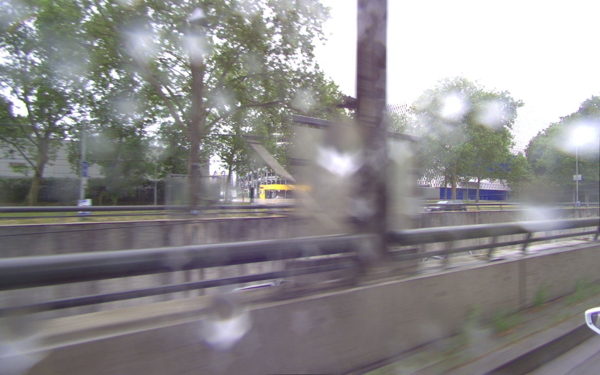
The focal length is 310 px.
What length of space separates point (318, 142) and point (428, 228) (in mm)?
28623

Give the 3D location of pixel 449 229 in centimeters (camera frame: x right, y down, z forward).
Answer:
(752, 196, 1567)

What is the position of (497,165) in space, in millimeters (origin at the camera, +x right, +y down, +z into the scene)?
(40619, -4868, 63910)

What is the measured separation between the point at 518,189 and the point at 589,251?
8229cm

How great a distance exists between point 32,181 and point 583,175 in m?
78.4

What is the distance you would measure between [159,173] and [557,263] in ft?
126

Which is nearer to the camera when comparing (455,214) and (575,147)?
(455,214)

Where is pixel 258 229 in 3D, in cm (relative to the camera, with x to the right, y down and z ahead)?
(-147, 127, 1036)

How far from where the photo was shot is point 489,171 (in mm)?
63751

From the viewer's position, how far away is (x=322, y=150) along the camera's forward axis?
46334 millimetres

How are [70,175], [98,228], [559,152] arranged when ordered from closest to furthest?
1. [98,228]
2. [70,175]
3. [559,152]

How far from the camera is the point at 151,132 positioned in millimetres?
37037

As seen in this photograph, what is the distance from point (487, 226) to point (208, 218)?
15.6 metres

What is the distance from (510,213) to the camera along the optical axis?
1876 cm

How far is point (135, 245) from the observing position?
8483mm

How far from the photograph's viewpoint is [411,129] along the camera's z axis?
56.1m

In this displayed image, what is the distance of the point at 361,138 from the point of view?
140 ft

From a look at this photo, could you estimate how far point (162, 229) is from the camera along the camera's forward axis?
28.8 ft

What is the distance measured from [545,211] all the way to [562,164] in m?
44.4

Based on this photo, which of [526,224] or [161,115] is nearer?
[526,224]

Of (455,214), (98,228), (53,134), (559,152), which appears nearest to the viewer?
(98,228)

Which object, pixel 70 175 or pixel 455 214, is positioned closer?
pixel 455 214

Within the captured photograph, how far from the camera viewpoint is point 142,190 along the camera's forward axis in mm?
37798
